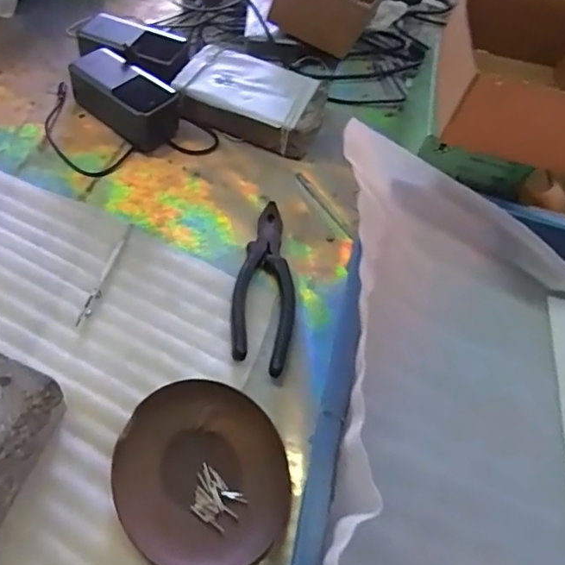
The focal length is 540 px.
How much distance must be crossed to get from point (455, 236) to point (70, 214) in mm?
345

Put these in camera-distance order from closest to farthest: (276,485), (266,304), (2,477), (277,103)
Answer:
1. (2,477)
2. (276,485)
3. (266,304)
4. (277,103)

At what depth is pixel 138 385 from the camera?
0.42 meters

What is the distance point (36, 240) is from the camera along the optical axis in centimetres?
46.6

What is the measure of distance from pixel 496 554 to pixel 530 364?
0.455ft

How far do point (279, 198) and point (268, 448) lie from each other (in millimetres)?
234

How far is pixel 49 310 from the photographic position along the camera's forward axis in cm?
43.2

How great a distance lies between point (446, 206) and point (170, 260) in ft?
0.78

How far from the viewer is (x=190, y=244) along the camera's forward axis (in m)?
0.49

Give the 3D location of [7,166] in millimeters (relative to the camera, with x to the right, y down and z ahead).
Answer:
(-287, -118, 509)

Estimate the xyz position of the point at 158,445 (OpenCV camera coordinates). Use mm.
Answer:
(-90, 110, 392)

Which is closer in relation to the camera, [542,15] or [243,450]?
[243,450]

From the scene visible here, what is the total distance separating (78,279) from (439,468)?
0.31 m

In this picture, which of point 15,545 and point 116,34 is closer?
point 15,545

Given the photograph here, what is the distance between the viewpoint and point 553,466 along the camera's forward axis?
1.448 feet

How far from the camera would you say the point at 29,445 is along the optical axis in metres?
0.36

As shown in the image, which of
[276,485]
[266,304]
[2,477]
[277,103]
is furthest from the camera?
[277,103]

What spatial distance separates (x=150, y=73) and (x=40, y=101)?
0.478ft

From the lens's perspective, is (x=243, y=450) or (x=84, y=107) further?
(x=84, y=107)

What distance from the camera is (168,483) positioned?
384mm

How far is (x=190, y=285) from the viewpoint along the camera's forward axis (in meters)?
0.47

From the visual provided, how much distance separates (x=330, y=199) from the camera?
55.0 centimetres

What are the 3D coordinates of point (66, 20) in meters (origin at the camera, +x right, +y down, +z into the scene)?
(-0.298, -0.363, 0.658)
